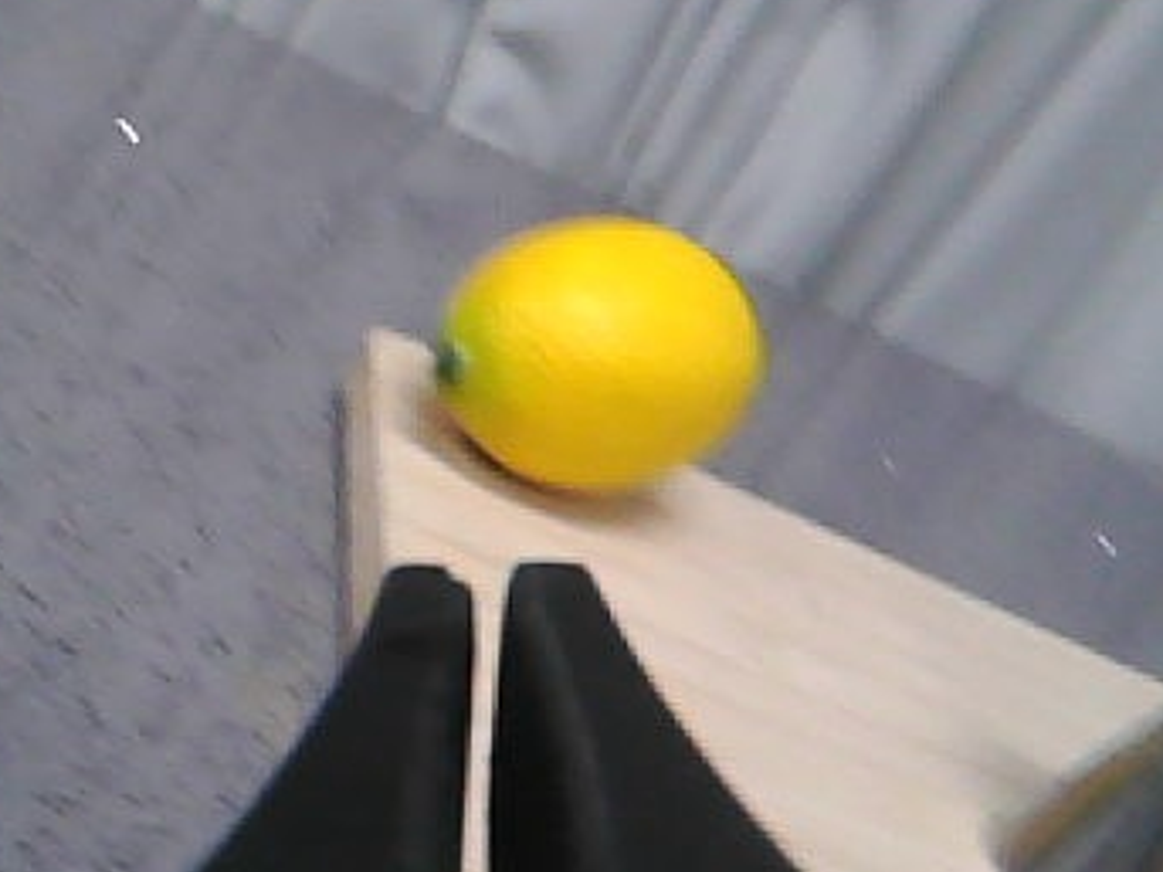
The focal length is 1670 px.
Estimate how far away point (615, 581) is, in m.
0.383
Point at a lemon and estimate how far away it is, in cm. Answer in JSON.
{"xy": [601, 340], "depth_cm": 37.7}
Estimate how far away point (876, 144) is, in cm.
79.1
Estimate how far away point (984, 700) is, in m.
0.439
